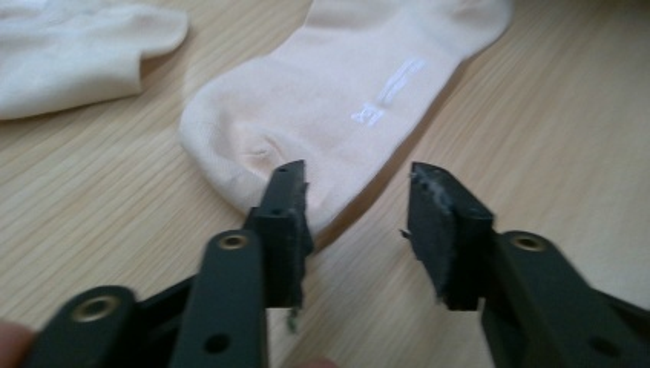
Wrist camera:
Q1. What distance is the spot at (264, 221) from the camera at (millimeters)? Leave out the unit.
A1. 73

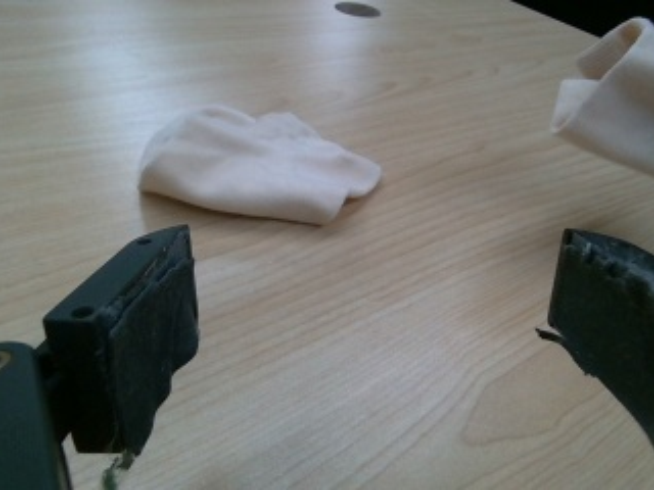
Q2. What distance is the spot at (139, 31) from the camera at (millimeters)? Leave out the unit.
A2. 343

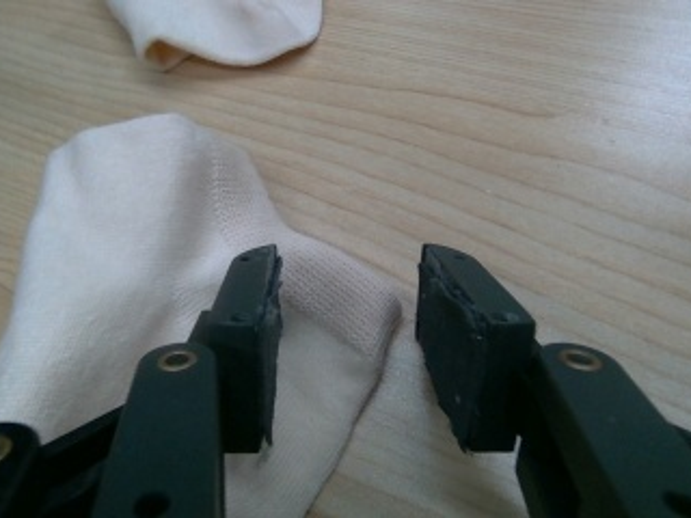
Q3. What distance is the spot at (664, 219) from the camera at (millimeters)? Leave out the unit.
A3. 122

